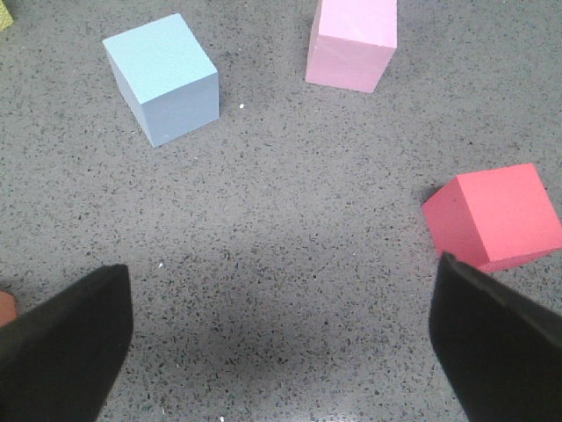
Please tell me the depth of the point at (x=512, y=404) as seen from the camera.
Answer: 74mm.
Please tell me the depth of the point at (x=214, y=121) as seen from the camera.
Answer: 360mm.
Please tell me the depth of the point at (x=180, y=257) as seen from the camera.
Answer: 312mm.
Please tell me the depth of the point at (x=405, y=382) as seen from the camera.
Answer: 297mm.
